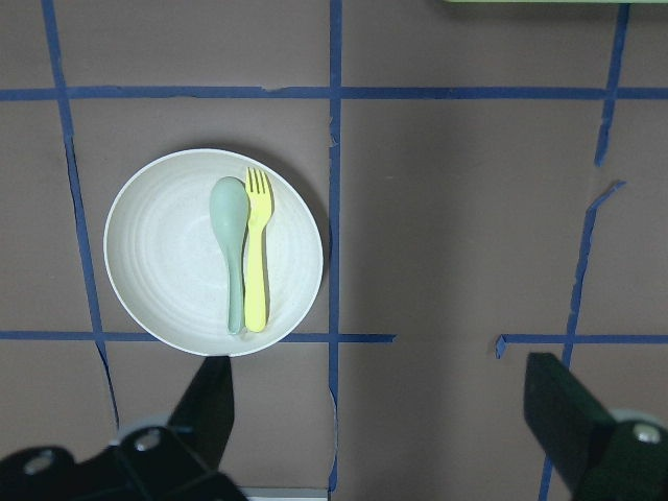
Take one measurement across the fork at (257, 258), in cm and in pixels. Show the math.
Real size: about 15.6 cm
Opposite edges: (257, 332), (259, 170)
Size in the image = sqrt((259 - 257)^2 + (332 - 170)^2) = 162 px
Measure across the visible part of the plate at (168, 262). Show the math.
Real size: about 20.0 cm
Opposite edges: (103, 253), (323, 253)
Size in the image = 323 - 103 = 220 px
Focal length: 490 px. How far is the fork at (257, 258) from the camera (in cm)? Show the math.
Distance from the camera = focal length * real size / size in the image = 490 * 15.6 / 162 = 47.2 cm
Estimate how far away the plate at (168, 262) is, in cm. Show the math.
Distance from the camera = focal length * real size / size in the image = 490 * 20.0 / 220 = 44.5 cm
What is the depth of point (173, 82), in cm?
42.5
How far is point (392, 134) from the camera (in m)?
0.44
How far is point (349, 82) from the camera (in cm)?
42.4
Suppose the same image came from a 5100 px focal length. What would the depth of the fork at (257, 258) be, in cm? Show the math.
Distance from the camera = focal length * real size / size in the image = 5100 * 15.6 / 162 = 491.1 cm
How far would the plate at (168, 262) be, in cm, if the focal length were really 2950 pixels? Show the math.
Distance from the camera = focal length * real size / size in the image = 2950 * 20.0 / 220 = 268.2 cm
